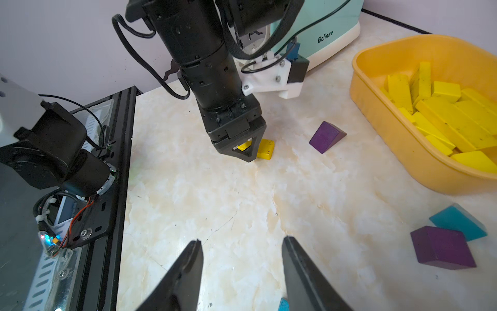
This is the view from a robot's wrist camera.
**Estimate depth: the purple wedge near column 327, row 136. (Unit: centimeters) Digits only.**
27.5

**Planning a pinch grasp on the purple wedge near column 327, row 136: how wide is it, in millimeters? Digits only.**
33

